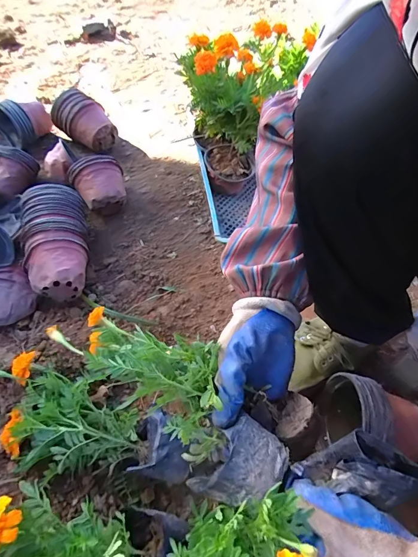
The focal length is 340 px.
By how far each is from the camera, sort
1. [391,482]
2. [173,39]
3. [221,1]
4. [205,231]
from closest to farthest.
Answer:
[391,482] < [205,231] < [173,39] < [221,1]

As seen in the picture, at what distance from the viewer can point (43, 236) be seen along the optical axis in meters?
0.522

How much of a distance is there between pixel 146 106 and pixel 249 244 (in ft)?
2.361

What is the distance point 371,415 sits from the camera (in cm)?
37.3

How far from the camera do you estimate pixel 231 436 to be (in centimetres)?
27.2

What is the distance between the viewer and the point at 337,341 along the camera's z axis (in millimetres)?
447

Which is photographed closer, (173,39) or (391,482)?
(391,482)

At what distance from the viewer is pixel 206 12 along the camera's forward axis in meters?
1.153

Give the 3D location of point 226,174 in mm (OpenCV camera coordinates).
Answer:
(33, -198, 643)

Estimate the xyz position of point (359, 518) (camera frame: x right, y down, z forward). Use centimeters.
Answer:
(10.6, 16.9, 24.4)

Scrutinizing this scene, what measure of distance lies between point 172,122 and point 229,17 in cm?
60.3

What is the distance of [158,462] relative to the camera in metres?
0.383

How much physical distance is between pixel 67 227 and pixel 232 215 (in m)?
0.305

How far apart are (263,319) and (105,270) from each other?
37.1cm

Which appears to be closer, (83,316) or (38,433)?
(38,433)

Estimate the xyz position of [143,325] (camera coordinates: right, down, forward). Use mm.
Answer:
(-101, 71, 524)

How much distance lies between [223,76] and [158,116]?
34.7cm

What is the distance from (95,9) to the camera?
117.6 centimetres

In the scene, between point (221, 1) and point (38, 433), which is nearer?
point (38, 433)

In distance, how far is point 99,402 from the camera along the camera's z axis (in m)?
0.449

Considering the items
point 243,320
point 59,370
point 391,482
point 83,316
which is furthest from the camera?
point 83,316

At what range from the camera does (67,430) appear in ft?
1.214

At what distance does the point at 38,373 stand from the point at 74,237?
0.713 feet
